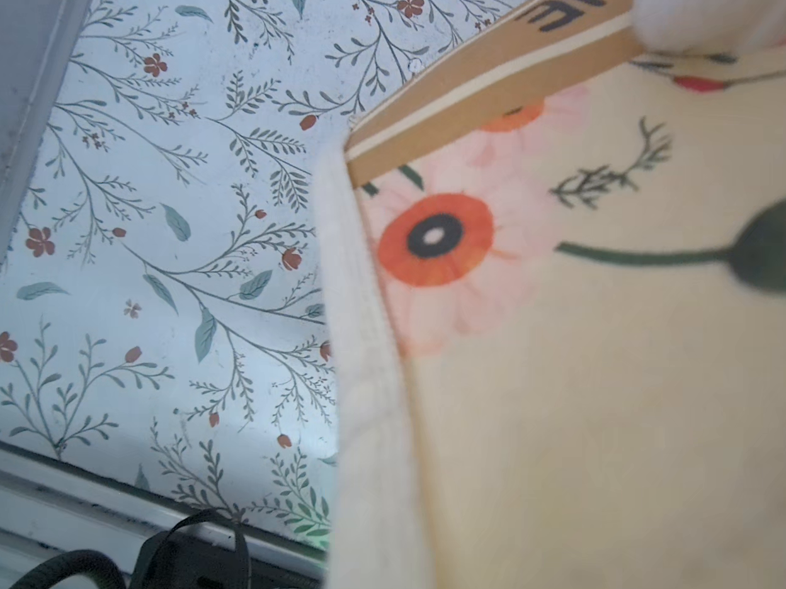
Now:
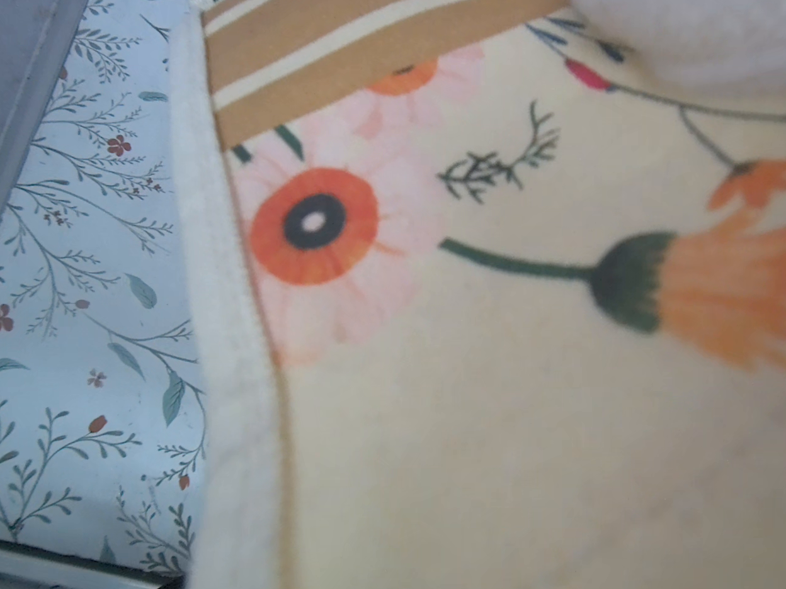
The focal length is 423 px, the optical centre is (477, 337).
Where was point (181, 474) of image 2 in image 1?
[211, 412]
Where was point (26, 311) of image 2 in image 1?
[67, 236]
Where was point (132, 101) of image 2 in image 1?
[169, 16]
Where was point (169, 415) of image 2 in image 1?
[201, 351]
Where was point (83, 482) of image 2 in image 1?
[120, 410]
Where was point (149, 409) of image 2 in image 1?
[182, 344]
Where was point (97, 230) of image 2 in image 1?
[133, 156]
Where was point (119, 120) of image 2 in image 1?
[155, 37]
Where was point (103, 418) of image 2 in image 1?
[138, 349]
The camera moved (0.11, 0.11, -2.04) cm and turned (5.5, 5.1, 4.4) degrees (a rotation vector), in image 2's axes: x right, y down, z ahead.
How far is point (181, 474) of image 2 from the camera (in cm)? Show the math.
In image 1: (211, 412)
Lens distortion: small, but non-square pixels can throw off triangulation
Estimated depth ≈ 25.2 cm
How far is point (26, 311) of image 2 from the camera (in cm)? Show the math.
In image 1: (67, 236)
Lens distortion: small
Without the rotation = (67, 236) rotated by (-5.5, -5.1, -4.4) degrees = (-11, 306)
Parallax in x = -11 - 26 = -37 px
Pixels from centre = -11 - 477 = -488 px
Depth = (focal length * move right - pixels from centre * move ahead) / parallax = (423 * 0.11 - (-488) * (-2.04)) / (-37) = (46.53 - 995.52) / (-37) = -948.99 / (-37) = 25.6 cm
